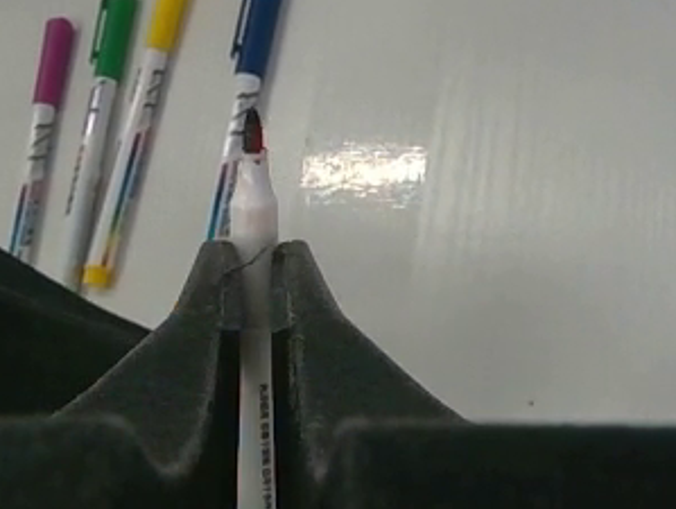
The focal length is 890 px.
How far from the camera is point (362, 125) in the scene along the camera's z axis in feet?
1.017

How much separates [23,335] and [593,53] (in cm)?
19.0

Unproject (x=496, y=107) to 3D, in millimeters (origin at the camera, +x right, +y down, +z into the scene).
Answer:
(51, -48, 289)

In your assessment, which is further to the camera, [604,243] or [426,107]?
[426,107]

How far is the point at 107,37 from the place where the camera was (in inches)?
14.44

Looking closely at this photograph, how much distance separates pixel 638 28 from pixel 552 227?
0.067 m

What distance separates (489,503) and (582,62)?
0.866 feet

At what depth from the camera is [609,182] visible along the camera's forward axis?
267 mm

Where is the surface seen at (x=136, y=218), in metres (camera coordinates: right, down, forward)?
(-0.080, -0.015, 0.348)

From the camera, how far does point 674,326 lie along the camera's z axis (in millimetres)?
251

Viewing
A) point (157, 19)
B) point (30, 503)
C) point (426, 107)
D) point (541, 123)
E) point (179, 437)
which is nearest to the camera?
point (30, 503)

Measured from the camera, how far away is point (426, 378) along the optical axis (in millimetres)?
279

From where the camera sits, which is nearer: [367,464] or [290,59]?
[367,464]

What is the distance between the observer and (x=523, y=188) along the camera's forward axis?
0.279 metres

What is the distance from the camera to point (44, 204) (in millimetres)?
373

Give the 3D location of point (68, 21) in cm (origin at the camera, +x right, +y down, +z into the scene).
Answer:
(-12.2, -10.5, 38.7)

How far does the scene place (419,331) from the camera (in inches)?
11.17

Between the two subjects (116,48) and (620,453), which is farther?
(116,48)

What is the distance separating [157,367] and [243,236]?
1.97 inches

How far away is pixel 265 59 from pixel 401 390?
263 mm

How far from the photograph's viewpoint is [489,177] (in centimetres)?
28.5

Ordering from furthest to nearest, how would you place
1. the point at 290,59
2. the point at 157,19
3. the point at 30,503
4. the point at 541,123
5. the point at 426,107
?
the point at 157,19 > the point at 290,59 > the point at 426,107 > the point at 541,123 > the point at 30,503

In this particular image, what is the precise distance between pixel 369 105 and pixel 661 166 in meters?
0.099
